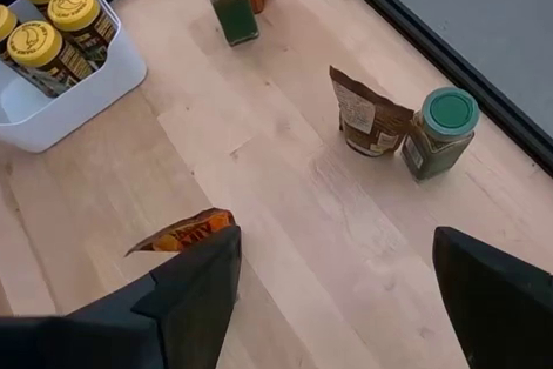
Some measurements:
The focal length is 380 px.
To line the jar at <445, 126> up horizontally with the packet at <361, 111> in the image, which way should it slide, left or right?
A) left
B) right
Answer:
A)
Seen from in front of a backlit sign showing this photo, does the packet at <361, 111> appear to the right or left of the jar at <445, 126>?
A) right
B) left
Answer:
B)
